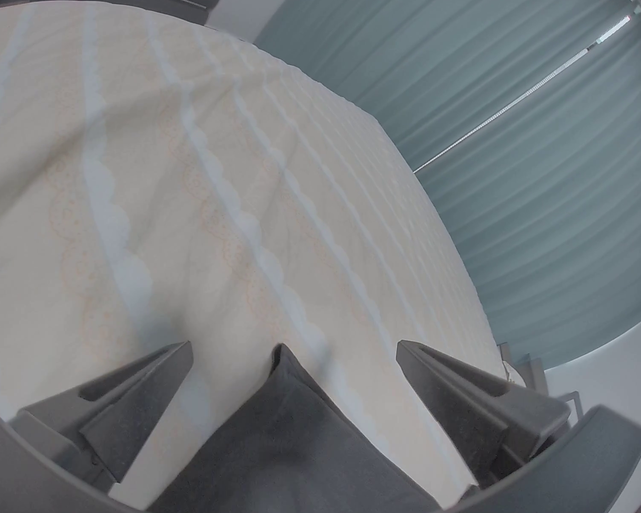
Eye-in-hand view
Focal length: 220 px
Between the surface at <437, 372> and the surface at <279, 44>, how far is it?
202.4 centimetres
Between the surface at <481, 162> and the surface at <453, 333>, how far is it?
106.0 centimetres
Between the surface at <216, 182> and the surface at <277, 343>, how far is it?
10.7 centimetres
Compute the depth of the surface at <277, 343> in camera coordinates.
11.9 centimetres
